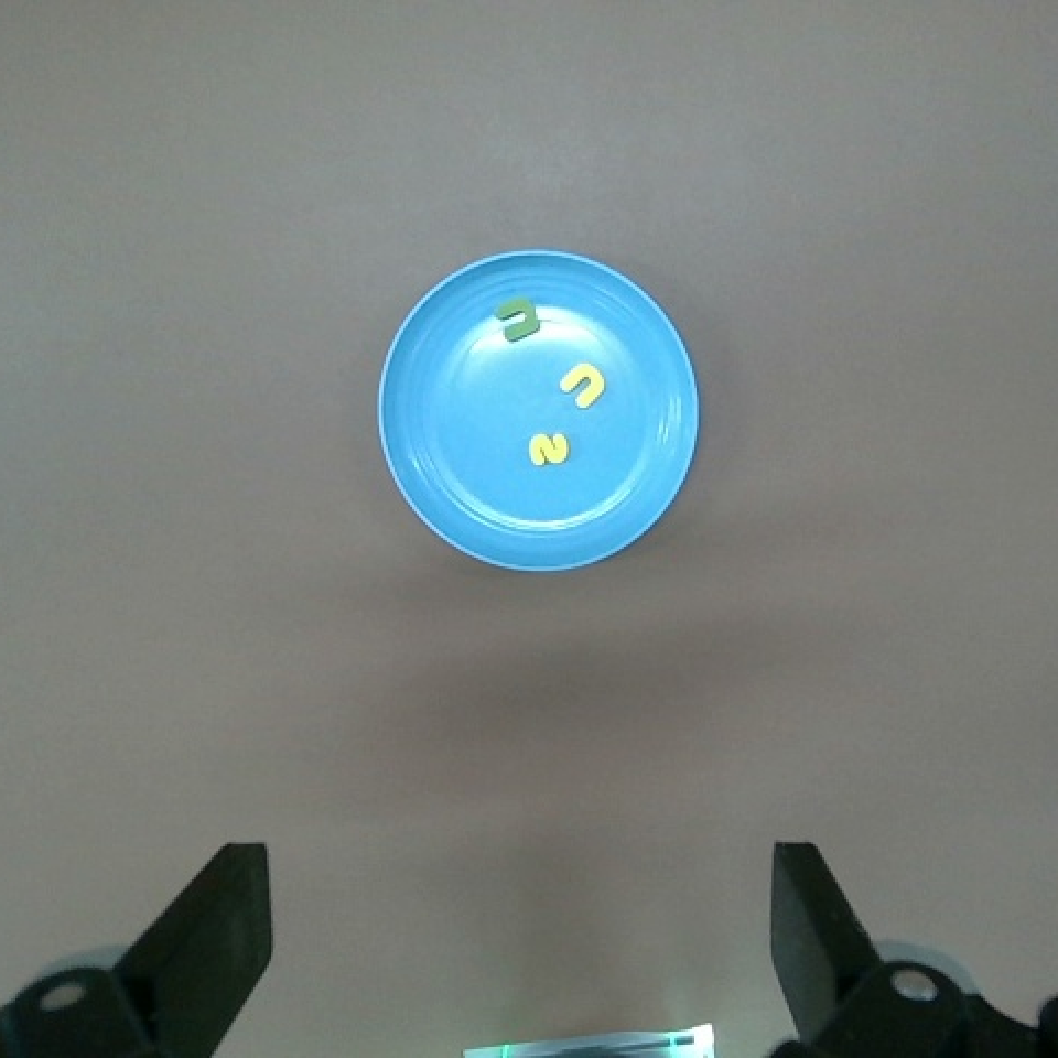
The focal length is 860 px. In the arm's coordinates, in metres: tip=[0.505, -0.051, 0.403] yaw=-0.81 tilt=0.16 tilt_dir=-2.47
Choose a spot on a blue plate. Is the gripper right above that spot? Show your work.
Blue plate: at (534, 463)
Where the gripper would land: (570, 480)
Gap right in the picture ≈ -0.022 m
Gap up in the picture ≈ 0.011 m
Picture right, in the arm's axes = (cos(yaw), sin(yaw)) = (cos(-0.81), sin(-0.81)) = (0.689, -0.724)
Picture up, in the arm's axes = (-sin(yaw), cos(yaw)) = (0.724, 0.689)
Move = gap right · picture right + gap up · picture up = -0.022 · (0.689, -0.724) + 0.011 · (0.724, 0.689) = (-0.007, 0.024) m
Goal = tip + move = (0.505, -0.051) + (-0.007, 0.024) = (0.498, -0.027) m
Length of the move = √((-0.007)² + 0.024²) = 0.025 m
Lined up (within 0.02 m)? 0.025 ≥ 0.02, so no
